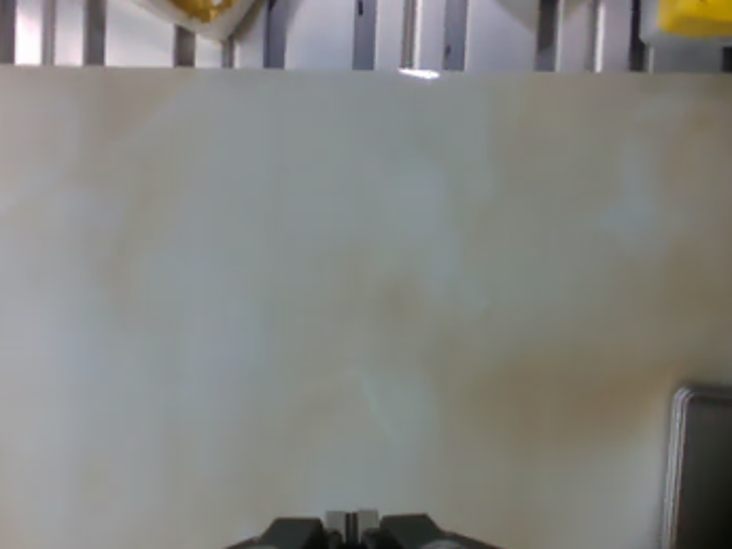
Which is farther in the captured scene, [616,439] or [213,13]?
[616,439]

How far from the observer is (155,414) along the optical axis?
0.433 m

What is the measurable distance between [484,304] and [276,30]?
152 millimetres

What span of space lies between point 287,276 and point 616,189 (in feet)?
0.493

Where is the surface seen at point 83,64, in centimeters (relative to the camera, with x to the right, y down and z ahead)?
(-12.5, -9.3, 42.5)

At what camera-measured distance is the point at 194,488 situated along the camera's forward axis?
0.434 meters

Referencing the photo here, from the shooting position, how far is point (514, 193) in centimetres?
42.2

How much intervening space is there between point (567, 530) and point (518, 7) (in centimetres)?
23.3

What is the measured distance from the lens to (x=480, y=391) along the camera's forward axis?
0.428 m

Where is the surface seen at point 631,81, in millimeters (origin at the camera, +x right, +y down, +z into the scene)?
(116, -84, 418)

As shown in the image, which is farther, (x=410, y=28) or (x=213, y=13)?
(x=410, y=28)

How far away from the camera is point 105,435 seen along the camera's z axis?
1.424 ft

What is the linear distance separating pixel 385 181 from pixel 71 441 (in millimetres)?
184

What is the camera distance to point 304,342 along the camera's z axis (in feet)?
1.406

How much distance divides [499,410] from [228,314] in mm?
129

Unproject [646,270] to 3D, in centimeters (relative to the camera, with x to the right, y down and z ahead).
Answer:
(12.3, -0.2, 42.2)

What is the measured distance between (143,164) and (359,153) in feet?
0.316

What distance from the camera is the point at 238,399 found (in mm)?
431

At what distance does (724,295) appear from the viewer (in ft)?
1.384

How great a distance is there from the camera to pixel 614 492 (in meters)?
0.428

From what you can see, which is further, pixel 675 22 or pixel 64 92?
pixel 64 92
